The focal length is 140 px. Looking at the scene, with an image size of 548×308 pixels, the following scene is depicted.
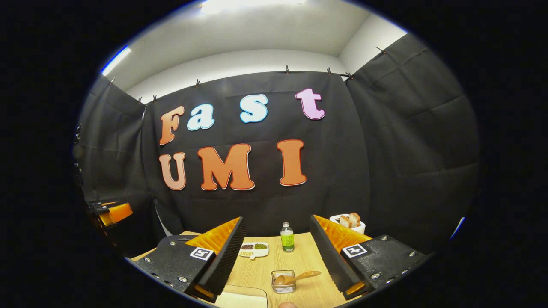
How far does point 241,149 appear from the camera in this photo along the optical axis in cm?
78.7

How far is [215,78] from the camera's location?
0.866 metres

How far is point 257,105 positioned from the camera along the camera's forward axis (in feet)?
2.744

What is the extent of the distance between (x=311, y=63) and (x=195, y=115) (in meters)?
1.206

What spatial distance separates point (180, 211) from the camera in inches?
28.99

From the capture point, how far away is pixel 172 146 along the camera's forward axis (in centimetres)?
76.3

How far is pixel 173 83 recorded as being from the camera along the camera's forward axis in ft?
2.552

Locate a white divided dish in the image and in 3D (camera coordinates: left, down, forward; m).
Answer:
(253,250), at (0.118, 0.556, 0.557)

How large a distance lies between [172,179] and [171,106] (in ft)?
2.082

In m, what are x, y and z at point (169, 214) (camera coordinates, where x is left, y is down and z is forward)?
(0.812, 0.507, 0.721)

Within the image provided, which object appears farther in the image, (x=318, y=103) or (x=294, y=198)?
(x=318, y=103)

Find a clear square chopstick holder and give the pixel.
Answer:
(283, 282)

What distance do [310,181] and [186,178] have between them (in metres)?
0.793

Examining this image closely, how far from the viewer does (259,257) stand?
489 millimetres

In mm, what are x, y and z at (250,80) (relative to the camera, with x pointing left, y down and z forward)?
(193, -657, 886)

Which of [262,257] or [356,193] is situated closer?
[262,257]

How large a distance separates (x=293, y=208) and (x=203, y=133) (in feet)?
2.560

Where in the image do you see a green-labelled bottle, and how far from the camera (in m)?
(287, 237), 0.531 m

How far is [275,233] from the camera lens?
736 millimetres
